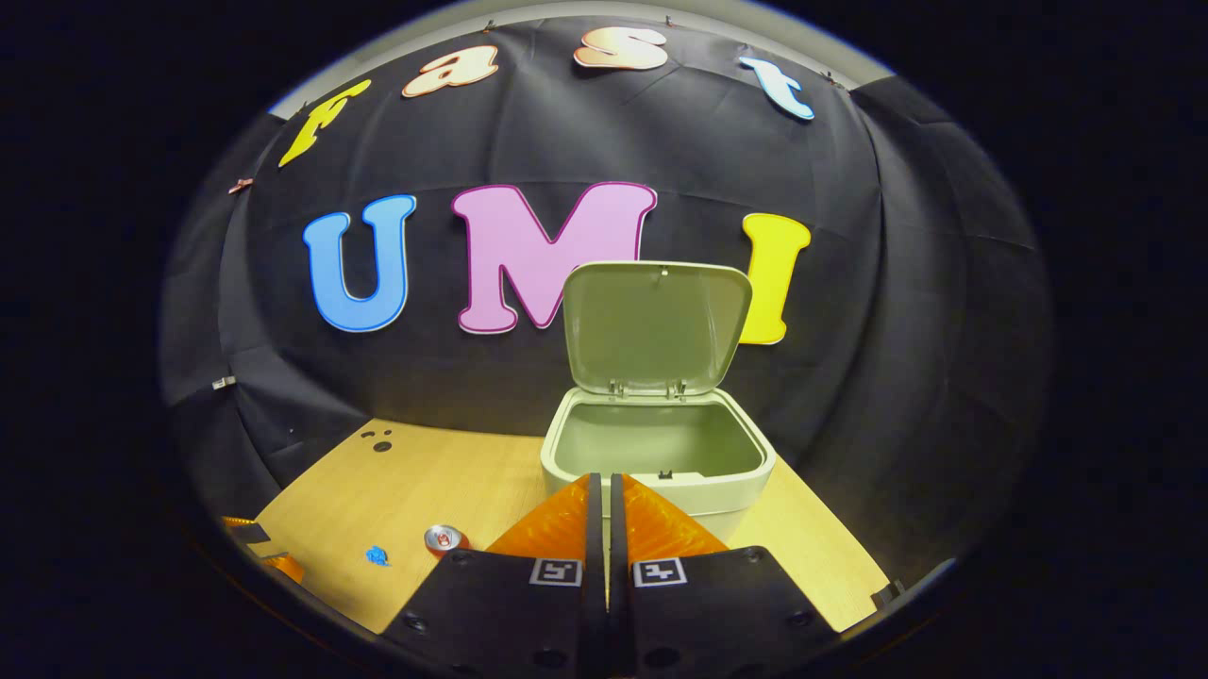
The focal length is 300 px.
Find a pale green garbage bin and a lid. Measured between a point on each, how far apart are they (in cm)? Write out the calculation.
Pale green garbage bin: at (647, 421), depth ~ 37.6 cm
Lid: at (656, 312), depth ~ 30.5 cm
Difference across the image ~ 14.8 cm
Depth difference = 37.6 - 30.5 = 7.1 cm
Straight-line distance = sqrt(difference across the image**2 + depth difference**2) = sqrt(14.8**2 + 7.1**2) = 16.4 cm
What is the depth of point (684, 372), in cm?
35.4
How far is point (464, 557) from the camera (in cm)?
6.1
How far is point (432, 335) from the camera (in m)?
0.54
